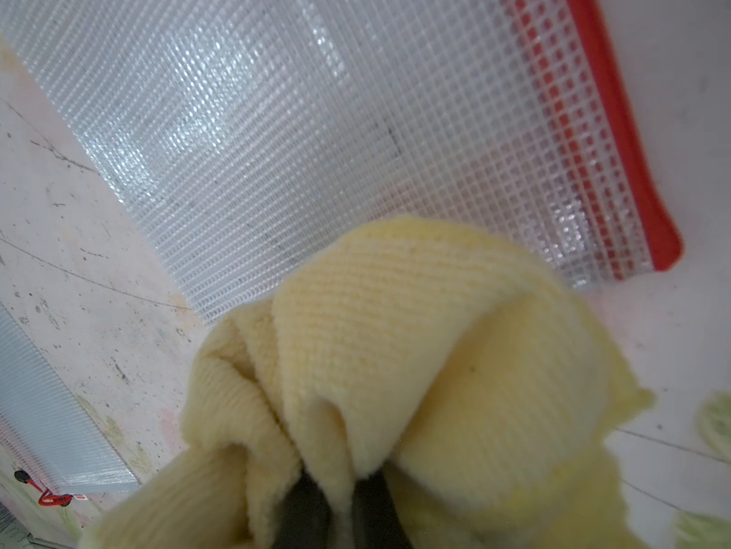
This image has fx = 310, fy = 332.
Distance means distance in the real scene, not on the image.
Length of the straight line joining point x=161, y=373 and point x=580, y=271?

around 21.7 cm

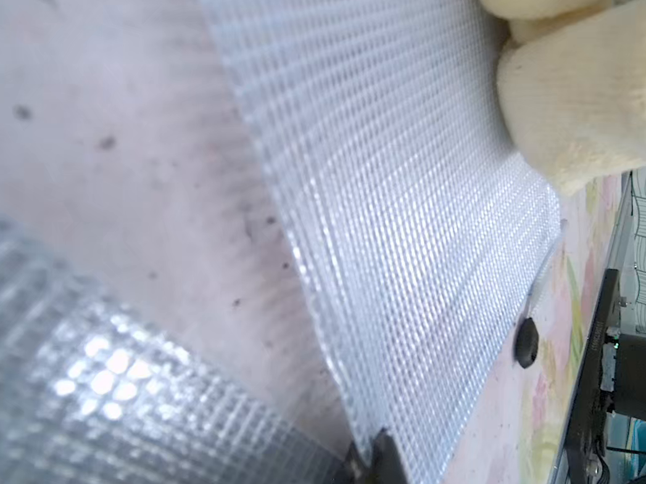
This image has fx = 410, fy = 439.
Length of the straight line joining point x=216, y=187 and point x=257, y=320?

around 2.2 cm

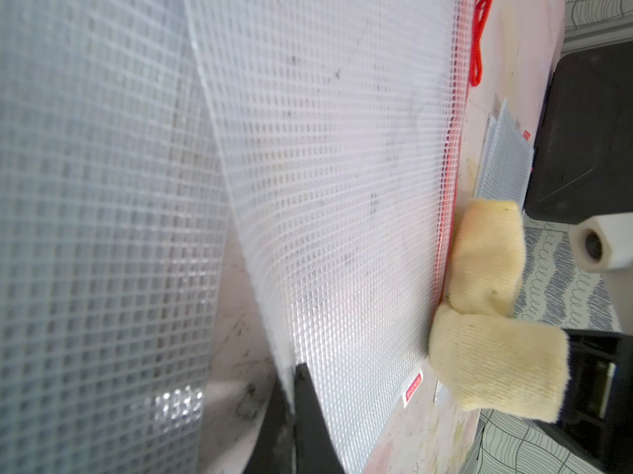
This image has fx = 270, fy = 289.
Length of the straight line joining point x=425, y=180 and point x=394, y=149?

around 3.8 cm

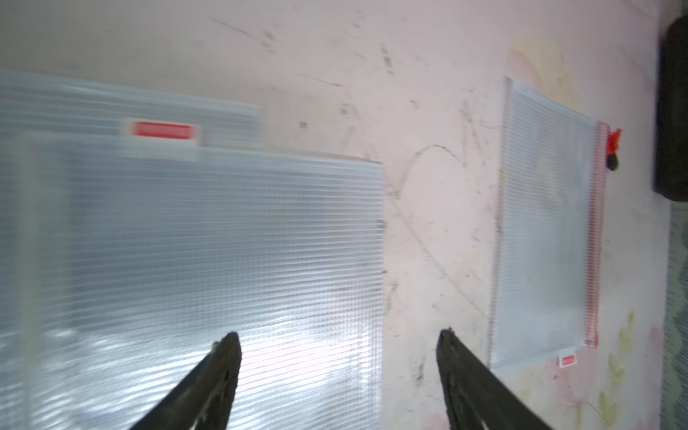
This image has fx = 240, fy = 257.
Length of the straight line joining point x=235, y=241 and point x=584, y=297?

around 39.1 cm

